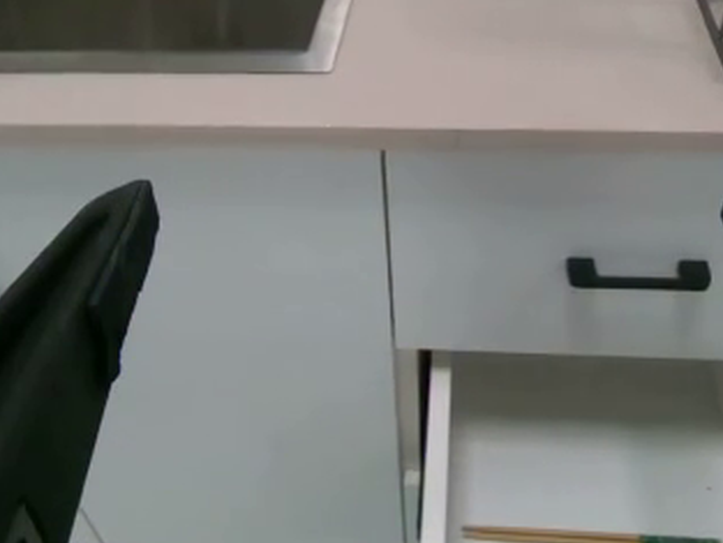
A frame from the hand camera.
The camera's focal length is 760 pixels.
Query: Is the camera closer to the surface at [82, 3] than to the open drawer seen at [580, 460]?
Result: No
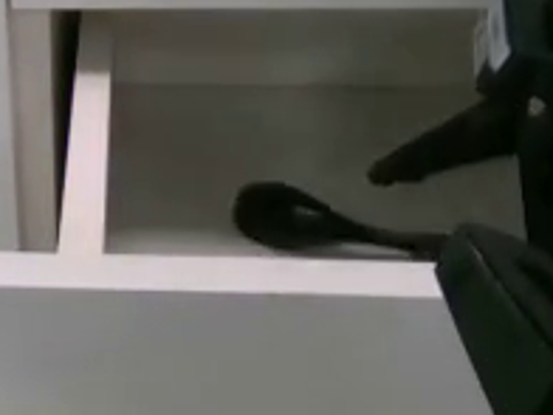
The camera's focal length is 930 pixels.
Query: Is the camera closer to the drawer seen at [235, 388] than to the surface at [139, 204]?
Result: Yes
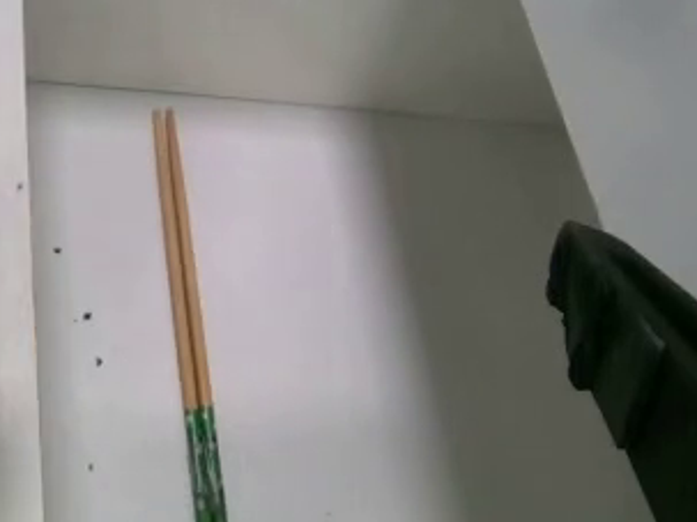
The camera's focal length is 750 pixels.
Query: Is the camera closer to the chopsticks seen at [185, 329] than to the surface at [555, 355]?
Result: Yes
